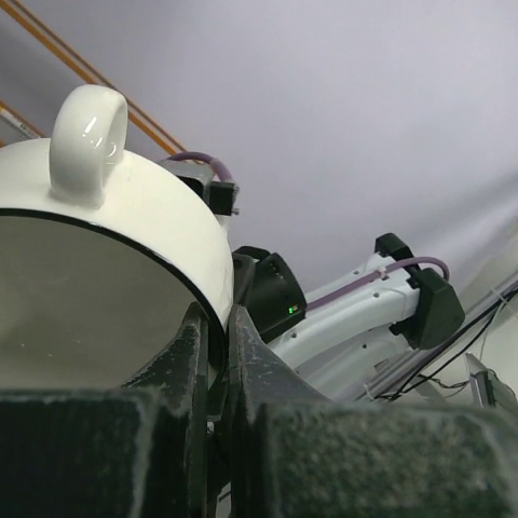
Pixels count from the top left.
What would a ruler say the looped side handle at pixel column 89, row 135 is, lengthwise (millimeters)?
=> 30 mm
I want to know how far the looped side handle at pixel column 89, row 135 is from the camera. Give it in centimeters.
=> 10.0 cm
